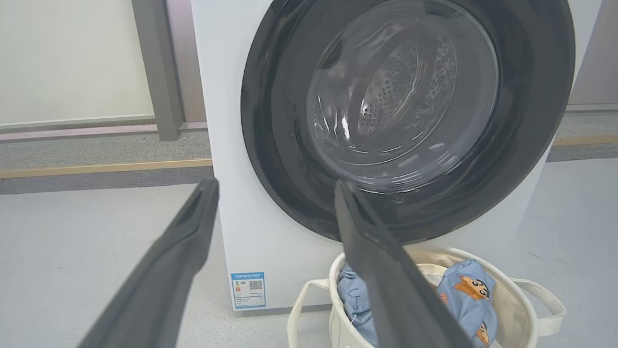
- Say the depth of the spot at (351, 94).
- 47.3cm.
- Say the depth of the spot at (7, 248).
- 78.2cm.
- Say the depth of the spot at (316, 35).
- 37.5cm.
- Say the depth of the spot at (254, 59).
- 36.1cm.
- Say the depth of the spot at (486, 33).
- 41.6cm.
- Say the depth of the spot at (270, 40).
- 35.3cm.
